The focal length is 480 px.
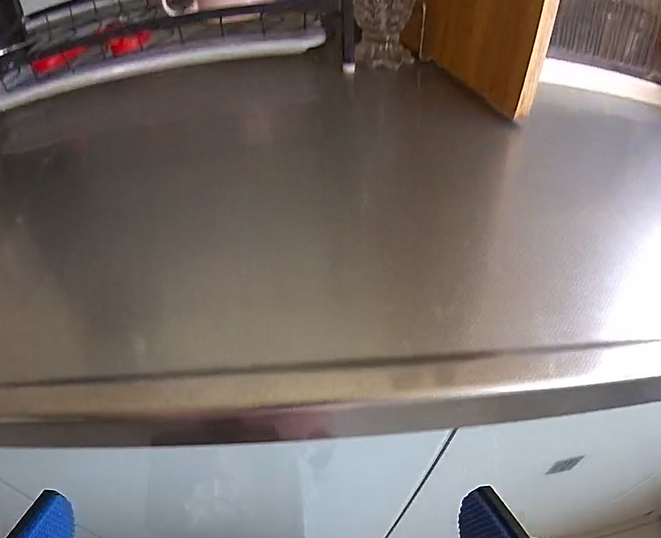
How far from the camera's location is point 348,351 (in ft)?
0.73

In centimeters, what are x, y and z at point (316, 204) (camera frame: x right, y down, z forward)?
(-0.8, -4.0, 29.6)

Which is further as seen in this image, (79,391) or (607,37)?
(607,37)

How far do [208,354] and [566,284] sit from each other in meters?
0.20

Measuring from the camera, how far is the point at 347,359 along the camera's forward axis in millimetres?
219

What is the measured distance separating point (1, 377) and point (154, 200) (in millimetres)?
152

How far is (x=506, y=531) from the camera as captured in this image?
84 mm

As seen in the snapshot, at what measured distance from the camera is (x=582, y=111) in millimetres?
420

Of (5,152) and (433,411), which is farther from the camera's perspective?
(5,152)

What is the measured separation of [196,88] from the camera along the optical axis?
0.42 meters

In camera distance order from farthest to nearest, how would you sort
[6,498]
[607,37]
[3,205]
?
[607,37] > [6,498] > [3,205]

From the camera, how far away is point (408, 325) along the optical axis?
0.765ft

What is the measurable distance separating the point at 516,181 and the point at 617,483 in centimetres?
43.4

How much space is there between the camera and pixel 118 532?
0.46 m

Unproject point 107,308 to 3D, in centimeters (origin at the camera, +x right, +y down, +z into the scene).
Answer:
(-12.1, 1.8, 24.0)

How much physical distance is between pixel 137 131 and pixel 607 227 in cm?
37.1

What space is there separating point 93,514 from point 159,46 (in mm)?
476

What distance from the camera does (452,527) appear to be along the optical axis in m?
0.55

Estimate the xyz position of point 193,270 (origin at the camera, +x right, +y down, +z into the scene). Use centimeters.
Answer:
(-7.5, 0.0, 25.9)

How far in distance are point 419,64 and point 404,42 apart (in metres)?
0.03

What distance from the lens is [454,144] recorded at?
35.2cm

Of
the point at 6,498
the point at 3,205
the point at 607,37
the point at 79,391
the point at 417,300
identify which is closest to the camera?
the point at 79,391

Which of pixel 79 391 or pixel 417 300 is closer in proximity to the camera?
pixel 79 391
